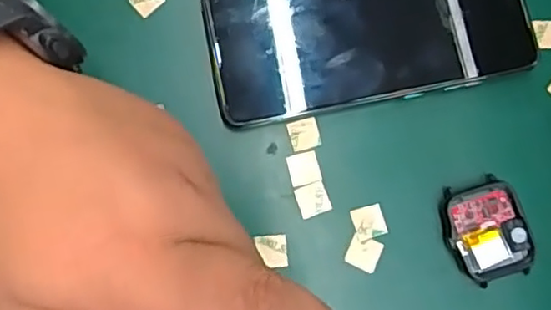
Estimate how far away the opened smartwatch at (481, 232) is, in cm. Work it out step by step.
Opposite edges: (449, 188), (482, 288)
Physical span ~ 5.2 cm
Span in the image = sqrt((482 - 449)**2 + (288 - 188)**2) = 105 px
Focal length ~ 610 px
Distance from the camera = focal length * physical span / span in the image = 610 * 5.2 / 105 = 30.2 cm
